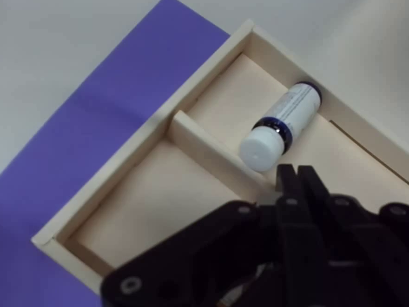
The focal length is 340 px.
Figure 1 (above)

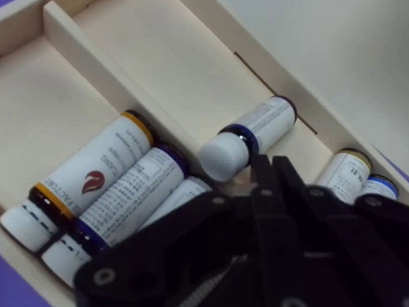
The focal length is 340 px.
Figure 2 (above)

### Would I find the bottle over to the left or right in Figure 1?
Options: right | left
right

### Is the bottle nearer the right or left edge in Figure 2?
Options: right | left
left

